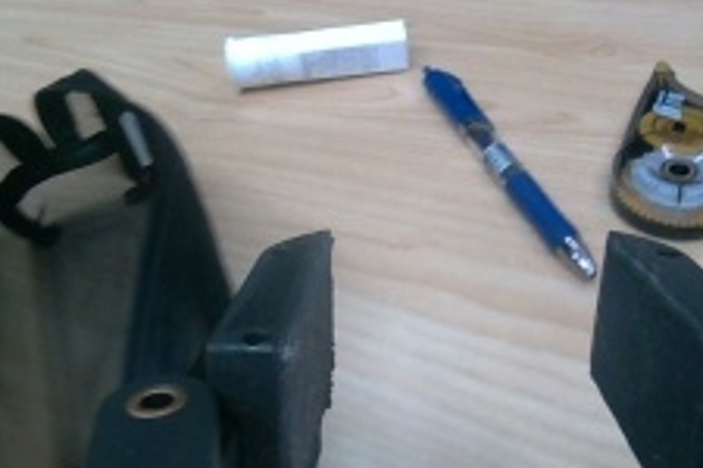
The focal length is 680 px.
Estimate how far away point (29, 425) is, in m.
0.219
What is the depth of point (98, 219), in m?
0.293
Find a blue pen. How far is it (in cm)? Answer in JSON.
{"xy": [510, 166], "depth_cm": 26.7}
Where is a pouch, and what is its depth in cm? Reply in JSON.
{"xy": [4, 307], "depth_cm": 26.2}
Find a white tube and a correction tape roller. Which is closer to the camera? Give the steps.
White tube: at (314, 48), depth ≈ 33.2 cm
Correction tape roller: at (679, 173), depth ≈ 25.2 cm
Comparison: 25.2 < 33.2
Answer: correction tape roller
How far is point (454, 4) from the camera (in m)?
0.384
